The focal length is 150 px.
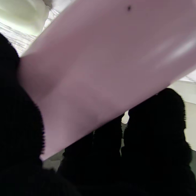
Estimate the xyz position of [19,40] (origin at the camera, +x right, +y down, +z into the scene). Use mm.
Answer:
(-280, -204, 536)

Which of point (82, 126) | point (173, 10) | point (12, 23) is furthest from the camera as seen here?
point (12, 23)

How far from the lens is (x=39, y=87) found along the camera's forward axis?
81mm

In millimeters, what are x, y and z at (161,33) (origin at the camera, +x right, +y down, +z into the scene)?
(29, -29, 68)

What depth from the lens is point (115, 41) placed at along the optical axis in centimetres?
7.1

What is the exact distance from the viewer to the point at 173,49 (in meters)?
0.07

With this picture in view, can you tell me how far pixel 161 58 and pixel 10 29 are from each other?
49.7 cm

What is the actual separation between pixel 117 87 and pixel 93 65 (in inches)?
0.67

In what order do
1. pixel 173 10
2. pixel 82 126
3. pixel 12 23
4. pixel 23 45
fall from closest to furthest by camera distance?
pixel 173 10 < pixel 82 126 < pixel 12 23 < pixel 23 45

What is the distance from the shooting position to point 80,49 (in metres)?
0.07

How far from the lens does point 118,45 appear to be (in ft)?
0.23

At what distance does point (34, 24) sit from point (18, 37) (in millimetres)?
331

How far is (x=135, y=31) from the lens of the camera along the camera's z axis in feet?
0.23

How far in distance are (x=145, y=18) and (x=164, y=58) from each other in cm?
2.1

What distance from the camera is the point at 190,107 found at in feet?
1.57

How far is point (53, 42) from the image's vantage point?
76 mm

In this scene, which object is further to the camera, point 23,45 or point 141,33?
point 23,45

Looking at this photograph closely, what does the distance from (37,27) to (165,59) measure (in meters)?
0.23

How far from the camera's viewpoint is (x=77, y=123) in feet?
0.30

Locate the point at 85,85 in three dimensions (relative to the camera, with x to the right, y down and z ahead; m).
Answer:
(-0.007, -0.006, 0.080)

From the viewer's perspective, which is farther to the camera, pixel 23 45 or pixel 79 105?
pixel 23 45
